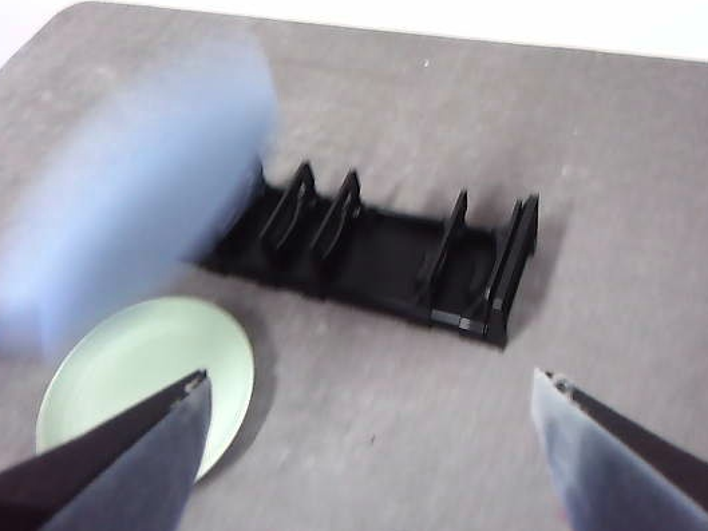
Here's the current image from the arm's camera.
Find the real distance, not the image one, between the point at <324, 284> and the point at <40, 506>. A rough figure will do.
506 mm
Check which of the point at <22, 109> and the point at <415, 363> is farther from the camera.
the point at <22, 109>
The point at <249, 20> nearer to the lens than the point at <324, 284>? Return a boolean.
false
which one is more distant the point at <40, 506> or the point at <277, 189>
the point at <277, 189>
the camera and the point at <299, 185> less than 900 mm apart? Return a boolean.
true
Say how far the point at <299, 185> is from the point at <249, 20>. A rough figure will do.
400 mm
